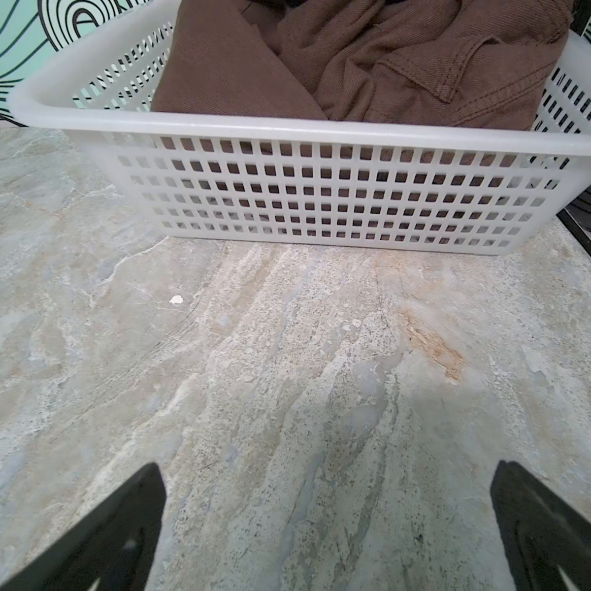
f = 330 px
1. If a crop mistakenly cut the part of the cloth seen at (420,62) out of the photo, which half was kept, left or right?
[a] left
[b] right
a
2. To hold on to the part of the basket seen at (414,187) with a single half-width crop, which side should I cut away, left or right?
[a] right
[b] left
b
